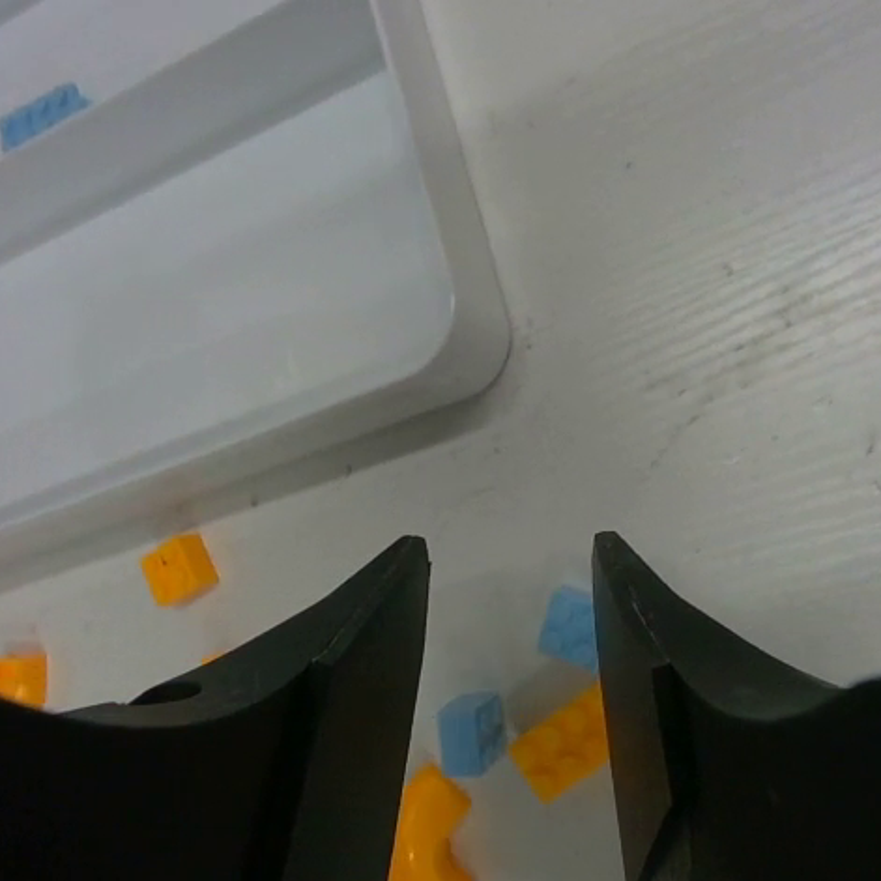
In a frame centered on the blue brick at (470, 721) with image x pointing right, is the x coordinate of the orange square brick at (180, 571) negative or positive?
negative

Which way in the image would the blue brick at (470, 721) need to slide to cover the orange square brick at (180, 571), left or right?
left

